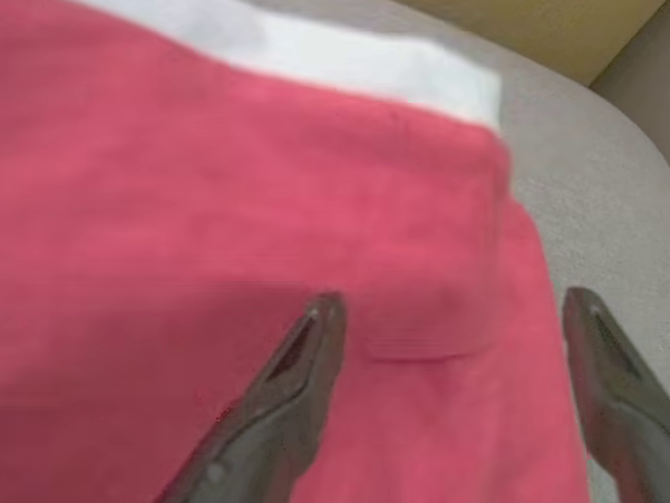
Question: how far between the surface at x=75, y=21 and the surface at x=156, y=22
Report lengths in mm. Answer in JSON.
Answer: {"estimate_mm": 30}

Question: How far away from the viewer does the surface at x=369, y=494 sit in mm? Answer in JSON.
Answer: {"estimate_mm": 149}

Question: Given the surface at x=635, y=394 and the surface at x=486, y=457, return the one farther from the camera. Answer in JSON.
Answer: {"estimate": "surface at x=486, y=457"}

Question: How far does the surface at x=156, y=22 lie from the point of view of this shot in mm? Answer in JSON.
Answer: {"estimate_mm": 245}

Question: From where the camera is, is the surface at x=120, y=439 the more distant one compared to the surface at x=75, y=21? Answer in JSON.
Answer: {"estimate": false}

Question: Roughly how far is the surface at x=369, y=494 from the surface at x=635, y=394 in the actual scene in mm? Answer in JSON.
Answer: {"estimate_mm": 97}

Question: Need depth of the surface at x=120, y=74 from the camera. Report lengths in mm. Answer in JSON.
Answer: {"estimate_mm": 219}

